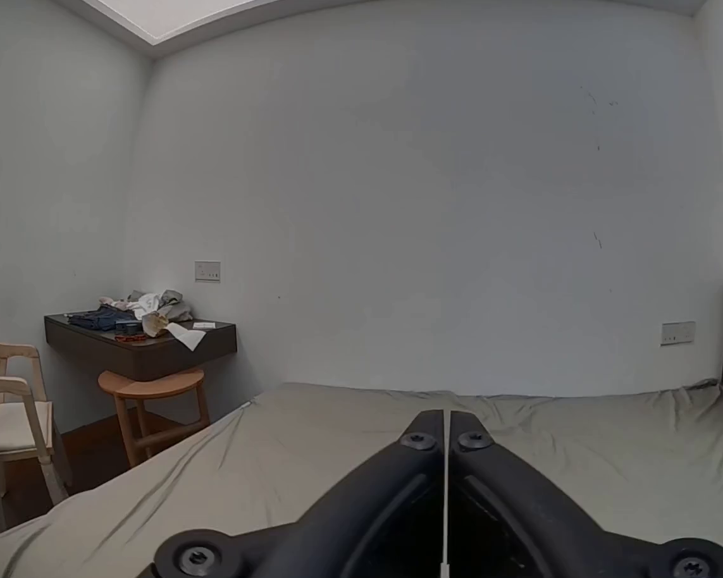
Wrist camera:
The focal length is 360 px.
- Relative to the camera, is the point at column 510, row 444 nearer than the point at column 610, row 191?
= Yep.
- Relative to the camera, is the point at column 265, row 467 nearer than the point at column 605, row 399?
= Yep.
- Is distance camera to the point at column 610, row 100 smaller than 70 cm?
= Nope.
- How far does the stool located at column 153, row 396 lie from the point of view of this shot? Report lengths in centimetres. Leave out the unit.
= 112.9
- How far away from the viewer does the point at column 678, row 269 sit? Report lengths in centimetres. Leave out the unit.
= 108.4
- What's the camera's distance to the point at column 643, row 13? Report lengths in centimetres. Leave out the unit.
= 100.4
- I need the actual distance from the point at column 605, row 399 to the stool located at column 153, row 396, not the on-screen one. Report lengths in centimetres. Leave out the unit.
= 168.6
